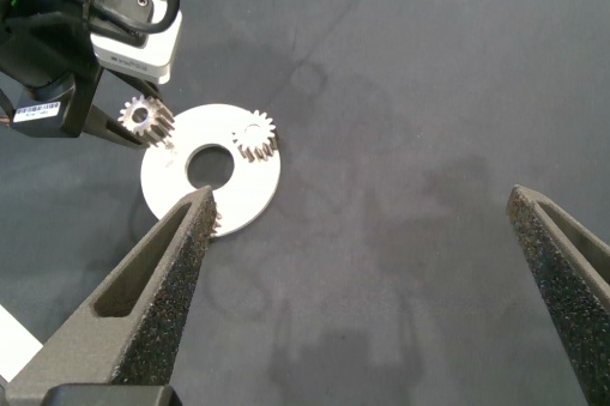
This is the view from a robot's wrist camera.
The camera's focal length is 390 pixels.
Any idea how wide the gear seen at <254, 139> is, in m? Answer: 0.042 m.
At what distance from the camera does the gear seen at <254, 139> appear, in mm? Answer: 370 mm.
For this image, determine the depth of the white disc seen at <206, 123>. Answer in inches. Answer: 15.6 in.
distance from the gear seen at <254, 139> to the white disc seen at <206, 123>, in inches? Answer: 2.5 in.
